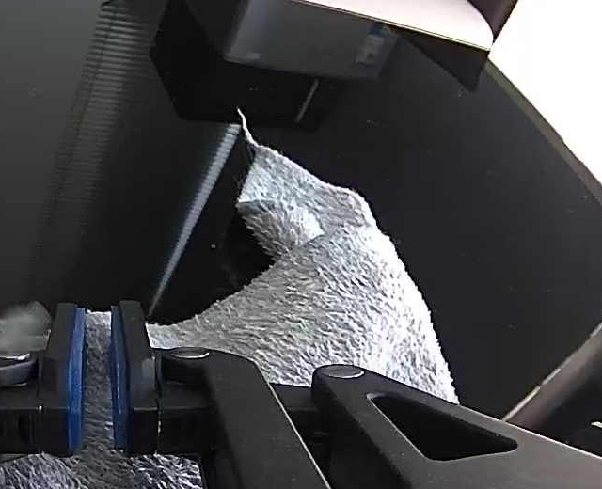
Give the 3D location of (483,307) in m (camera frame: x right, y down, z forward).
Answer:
(0.077, 0.027, 0.290)

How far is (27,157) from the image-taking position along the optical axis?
233 millimetres

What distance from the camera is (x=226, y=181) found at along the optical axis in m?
0.27

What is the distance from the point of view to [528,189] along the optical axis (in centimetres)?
39.0

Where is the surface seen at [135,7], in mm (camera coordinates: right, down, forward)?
(-84, -124, 348)

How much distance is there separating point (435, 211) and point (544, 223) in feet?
0.27

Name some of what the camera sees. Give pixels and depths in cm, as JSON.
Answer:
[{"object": "grey terry towel", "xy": [350, 296], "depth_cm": 19.3}]

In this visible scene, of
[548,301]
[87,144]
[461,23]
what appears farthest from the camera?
[461,23]

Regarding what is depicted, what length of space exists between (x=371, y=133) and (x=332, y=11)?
14.1 centimetres

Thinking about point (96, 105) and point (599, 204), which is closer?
point (96, 105)

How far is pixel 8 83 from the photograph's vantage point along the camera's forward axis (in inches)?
10.14

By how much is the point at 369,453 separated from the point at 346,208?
0.19m

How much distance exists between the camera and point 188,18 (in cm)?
36.1

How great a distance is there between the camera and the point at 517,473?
0.08 m

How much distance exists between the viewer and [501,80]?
0.51 m

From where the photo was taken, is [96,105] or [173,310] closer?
[173,310]

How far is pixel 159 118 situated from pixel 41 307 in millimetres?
116

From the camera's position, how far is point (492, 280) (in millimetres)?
307
